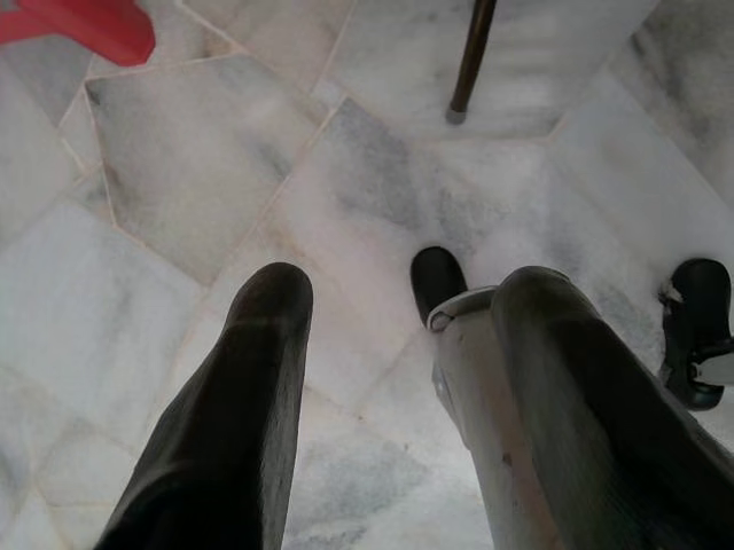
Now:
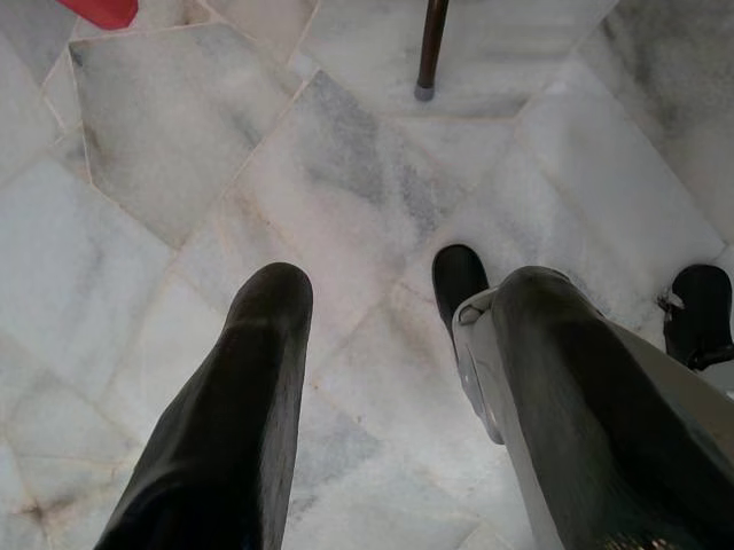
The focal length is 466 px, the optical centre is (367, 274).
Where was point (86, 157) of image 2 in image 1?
[108, 197]
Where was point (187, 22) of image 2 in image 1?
[207, 55]
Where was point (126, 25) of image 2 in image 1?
[144, 61]
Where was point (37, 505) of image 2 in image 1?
out of view
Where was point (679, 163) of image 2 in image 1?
[714, 174]
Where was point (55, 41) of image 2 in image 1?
[70, 81]
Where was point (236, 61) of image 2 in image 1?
[261, 92]
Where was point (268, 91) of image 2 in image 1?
[296, 121]
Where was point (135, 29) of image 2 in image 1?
[154, 64]
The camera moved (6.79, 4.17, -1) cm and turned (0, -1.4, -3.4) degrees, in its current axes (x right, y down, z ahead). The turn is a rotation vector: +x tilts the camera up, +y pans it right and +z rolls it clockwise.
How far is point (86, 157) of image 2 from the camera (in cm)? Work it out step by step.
In image 1: (108, 197)
Lens distortion: small
Corrected for the turn = (108, 197) rotated by (0, 1.4, 3.4) degrees = (128, 183)
Disparity in x = 128 − 86 = 42 px
Pixels from centre = 128 − 367 = -239 px
Depth = (focal length × move right − pixels from centre × move ahead) / disparity = (466 × 6.79 − (-239) × (-1)) / 42 = (3164.14 − 239) / 42 = 2925.14 / 42 = 69.6 cm
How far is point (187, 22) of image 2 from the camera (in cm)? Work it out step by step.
In image 1: (207, 55)
Lens distortion: small
Corrected for the turn = (207, 55) rotated by (0, 1.4, 3.4) degrees = (233, 48)
Disparity in x = 233 − 187 = 46 px
Pixels from centre = 233 − 367 = -134 px
Depth = (focal length × move right − pixels from centre × move ahead) / disparity = (466 × 6.79 − (-134) × (-1)) / 46 = (3164.14 − 134) / 46 = 3030.14 / 46 = 65.9 cm
